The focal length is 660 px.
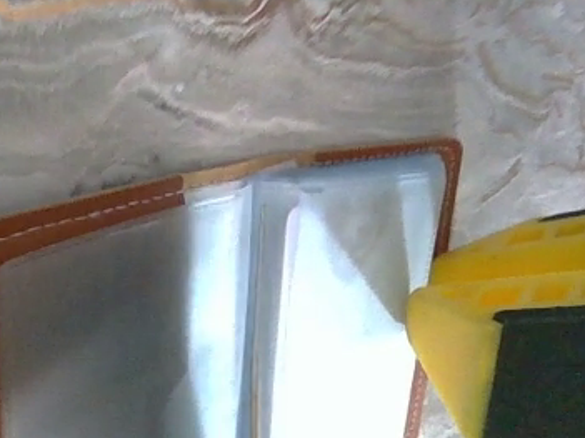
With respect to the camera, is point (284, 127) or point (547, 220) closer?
point (284, 127)

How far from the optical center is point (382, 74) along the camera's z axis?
0.555 ft

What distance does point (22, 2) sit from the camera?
0.10 meters

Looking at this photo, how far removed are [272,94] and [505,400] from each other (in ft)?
0.28

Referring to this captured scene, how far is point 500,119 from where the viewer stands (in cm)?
21.2

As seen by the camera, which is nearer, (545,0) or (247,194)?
(247,194)

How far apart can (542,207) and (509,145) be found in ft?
0.13

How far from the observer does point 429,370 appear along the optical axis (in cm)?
17.1

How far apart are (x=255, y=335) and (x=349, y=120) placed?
0.191 ft

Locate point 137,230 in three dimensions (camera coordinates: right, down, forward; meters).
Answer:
(-0.030, 0.002, 0.125)

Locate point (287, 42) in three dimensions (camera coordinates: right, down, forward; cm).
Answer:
(-0.1, -3.9, 14.6)

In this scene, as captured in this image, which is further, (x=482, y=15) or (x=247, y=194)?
(x=482, y=15)

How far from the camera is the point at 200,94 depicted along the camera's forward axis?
5.26 inches

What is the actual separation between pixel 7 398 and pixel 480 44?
15.6 centimetres

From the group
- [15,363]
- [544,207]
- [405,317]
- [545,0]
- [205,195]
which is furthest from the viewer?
[544,207]

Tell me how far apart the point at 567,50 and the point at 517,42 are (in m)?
0.03

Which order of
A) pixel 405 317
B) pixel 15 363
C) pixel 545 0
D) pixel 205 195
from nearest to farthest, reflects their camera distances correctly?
pixel 15 363 → pixel 205 195 → pixel 405 317 → pixel 545 0

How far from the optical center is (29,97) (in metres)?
0.11

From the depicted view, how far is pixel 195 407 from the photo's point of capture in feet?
0.47

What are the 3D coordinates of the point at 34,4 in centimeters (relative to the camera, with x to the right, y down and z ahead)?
(-4.3, -3.6, 10.7)

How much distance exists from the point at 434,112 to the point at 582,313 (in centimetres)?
7.4

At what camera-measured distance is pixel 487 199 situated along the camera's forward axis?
0.22m

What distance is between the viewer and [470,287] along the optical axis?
0.17 m
